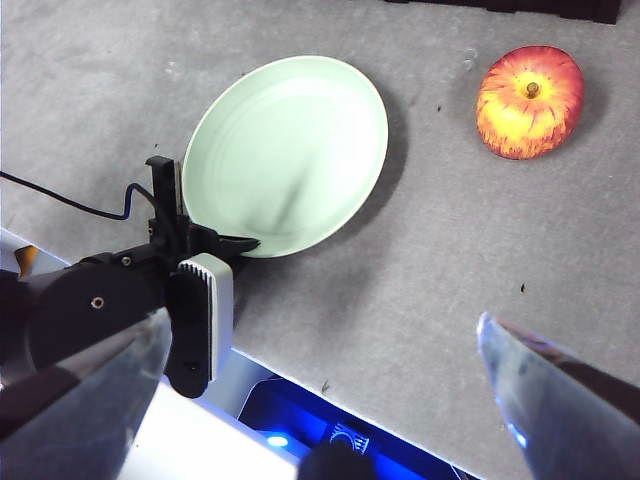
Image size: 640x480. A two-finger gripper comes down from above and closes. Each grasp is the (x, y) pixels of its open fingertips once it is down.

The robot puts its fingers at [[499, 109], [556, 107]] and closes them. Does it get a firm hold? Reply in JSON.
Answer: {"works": false, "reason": "too_narrow"}

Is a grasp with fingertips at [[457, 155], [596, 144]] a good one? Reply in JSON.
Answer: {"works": false, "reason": "slips"}

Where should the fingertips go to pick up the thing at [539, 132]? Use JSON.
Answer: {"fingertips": [[462, 110], [599, 107]]}

